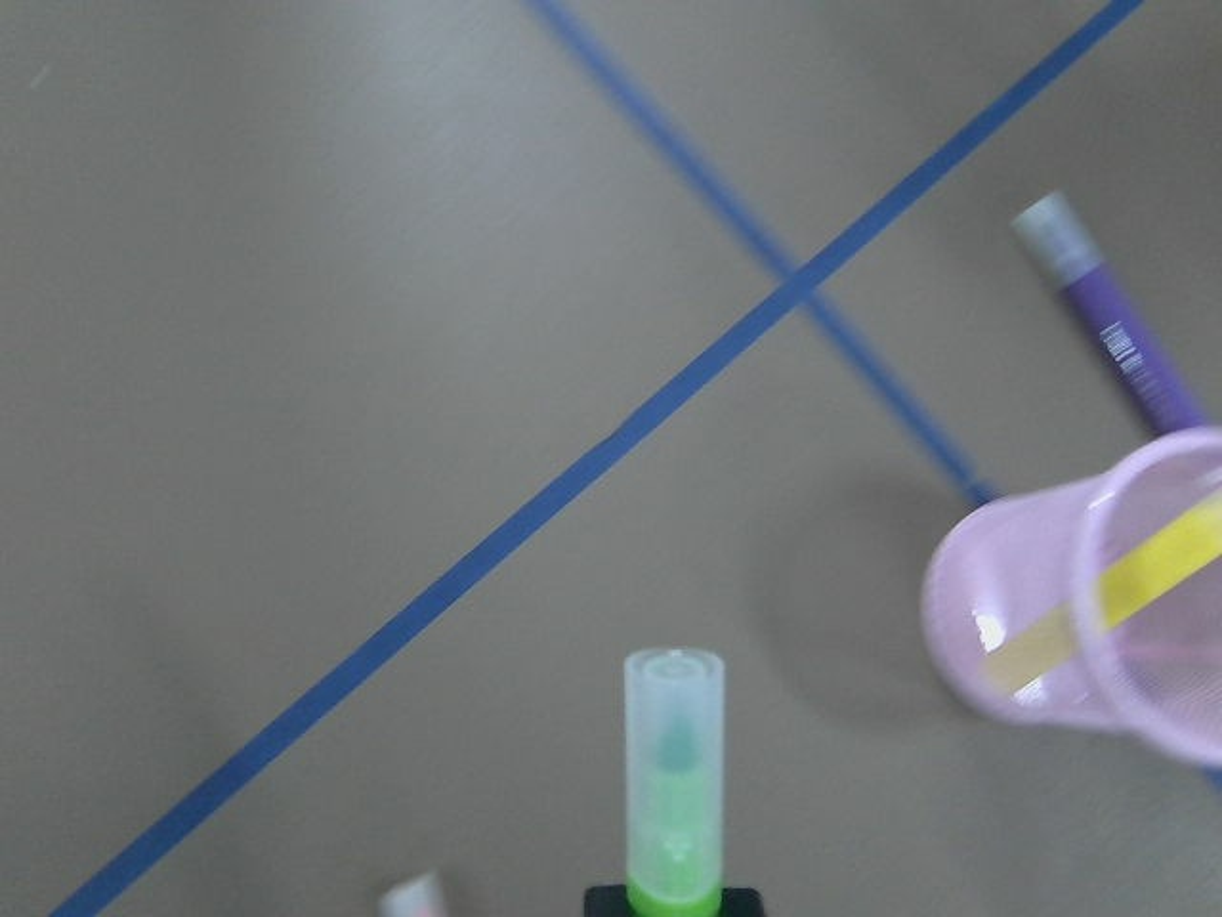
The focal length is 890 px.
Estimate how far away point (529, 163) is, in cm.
35.3
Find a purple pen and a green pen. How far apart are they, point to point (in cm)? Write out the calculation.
Purple pen: at (1051, 230), depth ≈ 36.7 cm
Green pen: at (673, 686), depth ≈ 14.5 cm
Offset across the image ≈ 21.8 cm
Depth offset = 36.7 - 14.5 = 22.2 cm
Total distance = √(offset across the image² + depth offset²) = √(21.8² + 22.2²) = 31.1 cm
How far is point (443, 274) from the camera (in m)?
0.341
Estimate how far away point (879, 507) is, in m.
0.345
